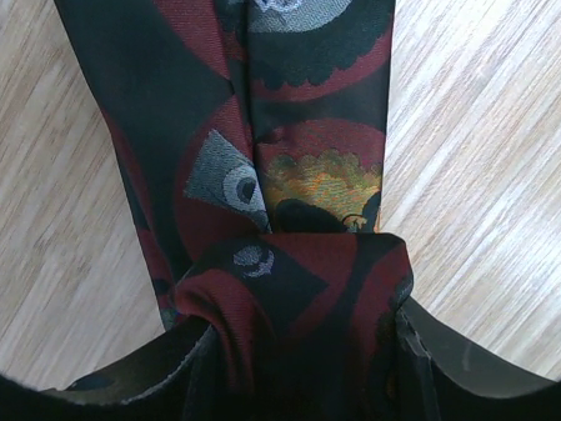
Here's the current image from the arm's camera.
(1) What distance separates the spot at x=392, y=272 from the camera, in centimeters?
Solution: That's 11 centimeters.
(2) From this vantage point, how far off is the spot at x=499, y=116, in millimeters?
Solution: About 144 millimeters.
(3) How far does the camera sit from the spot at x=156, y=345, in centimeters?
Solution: I'd estimate 9 centimeters.
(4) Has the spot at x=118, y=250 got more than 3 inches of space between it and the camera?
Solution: yes
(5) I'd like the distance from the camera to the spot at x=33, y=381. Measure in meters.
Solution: 0.16 meters from the camera.
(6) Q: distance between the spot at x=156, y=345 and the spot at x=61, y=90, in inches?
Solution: I'd say 3 inches.
